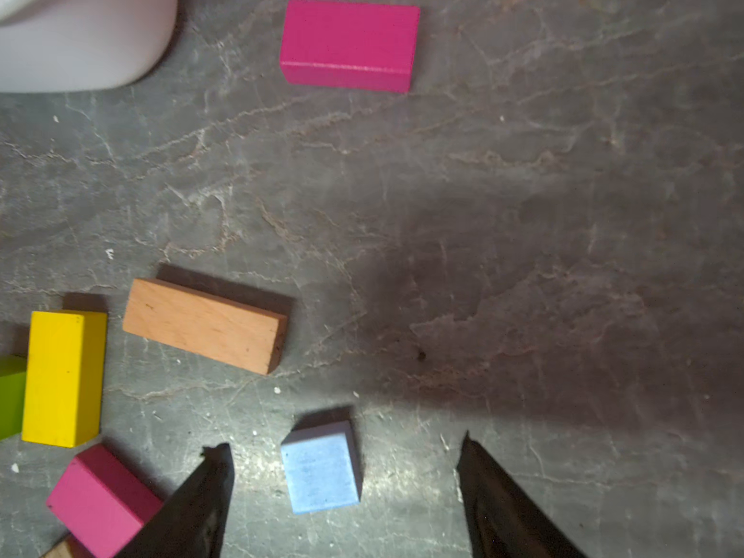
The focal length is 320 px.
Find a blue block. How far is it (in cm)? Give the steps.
Position in the image: (318, 450)
Endpoints: (286, 474), (358, 461)
Size in pixels = sqrt((358 - 286)**2 + (474 - 461)**2) = 73 px
True size ~ 3.2 cm
Depth = focal length * true size / size in pixels = 320 * 3.2 / 73 = 14.0 cm
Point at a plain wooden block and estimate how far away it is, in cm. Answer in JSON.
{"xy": [231, 332], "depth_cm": 14.6}
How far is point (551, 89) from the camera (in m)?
0.145
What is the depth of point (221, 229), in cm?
16.4
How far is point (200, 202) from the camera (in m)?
0.166
